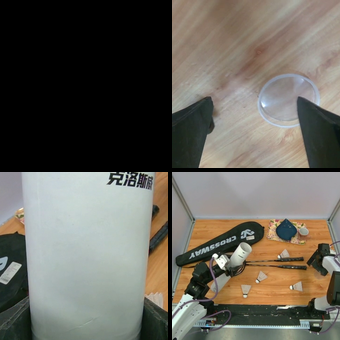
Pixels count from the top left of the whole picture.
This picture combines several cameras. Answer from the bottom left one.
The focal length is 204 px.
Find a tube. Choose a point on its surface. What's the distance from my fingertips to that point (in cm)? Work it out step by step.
Where the fingertips would meet: pixel (87, 297), depth ≈ 14.9 cm
Tube: pixel (88, 252), depth ≈ 8.2 cm
Forward = object depth − fingertip depth = 8.2 − 14.9 = -6.7 cm
Right of the fingertips ≈ 0.1 cm
Down from the fingertips ≈ -2.6 cm
Distance = √(forward² + right² + down²) = √((-6.7)² + 0.1² + (-2.6)²) = 7.2 cm
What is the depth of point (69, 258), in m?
0.083
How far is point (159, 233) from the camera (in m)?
0.487
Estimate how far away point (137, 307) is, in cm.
10.0
